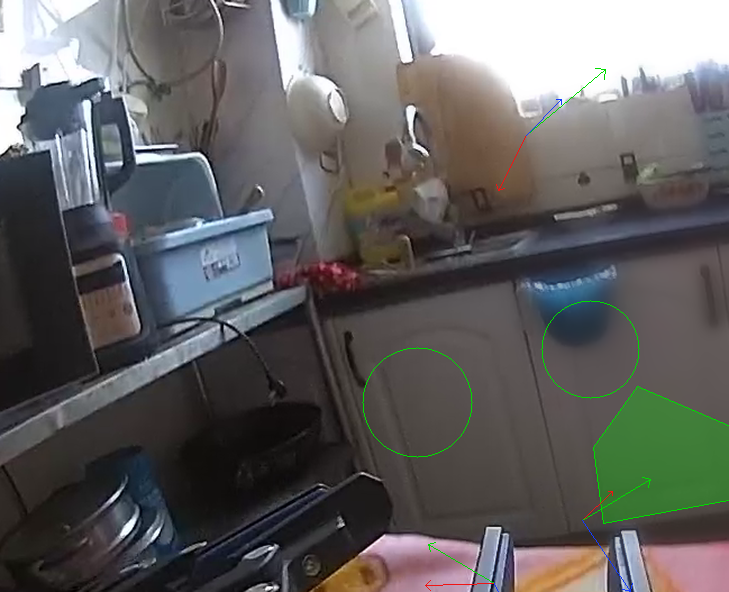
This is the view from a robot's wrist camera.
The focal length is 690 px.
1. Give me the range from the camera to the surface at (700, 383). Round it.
Approx. 1.3 m.
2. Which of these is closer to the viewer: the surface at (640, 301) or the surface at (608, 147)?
The surface at (640, 301).
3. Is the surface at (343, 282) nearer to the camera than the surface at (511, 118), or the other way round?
The surface at (343, 282).
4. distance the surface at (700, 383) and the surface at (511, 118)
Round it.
Approx. 0.9 m.
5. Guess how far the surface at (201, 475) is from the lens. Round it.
Approx. 1.4 m.
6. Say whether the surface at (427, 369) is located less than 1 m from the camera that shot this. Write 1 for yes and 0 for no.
0
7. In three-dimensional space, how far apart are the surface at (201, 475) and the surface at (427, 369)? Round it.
Approx. 0.5 m.
